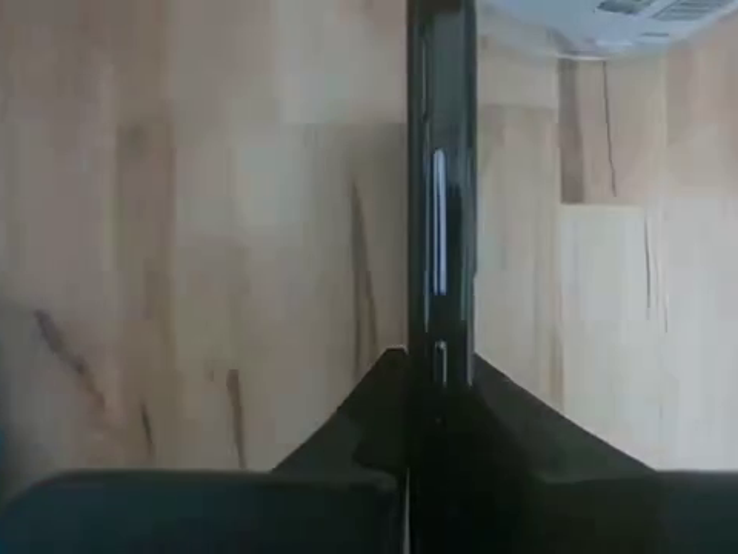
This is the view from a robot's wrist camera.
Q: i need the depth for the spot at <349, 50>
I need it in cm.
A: 14.7 centimetres
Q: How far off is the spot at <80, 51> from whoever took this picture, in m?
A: 0.130 metres
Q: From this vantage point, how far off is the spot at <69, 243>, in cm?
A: 13.0 centimetres
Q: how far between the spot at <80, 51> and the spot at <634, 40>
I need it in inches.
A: 6.7 inches
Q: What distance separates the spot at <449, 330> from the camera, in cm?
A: 7.8 centimetres
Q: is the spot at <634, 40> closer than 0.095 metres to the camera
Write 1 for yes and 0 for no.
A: 0
